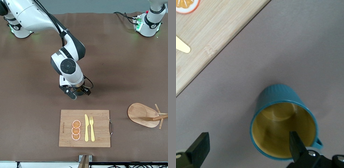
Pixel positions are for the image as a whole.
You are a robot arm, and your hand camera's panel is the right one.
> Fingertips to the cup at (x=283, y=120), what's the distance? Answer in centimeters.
9.8 cm
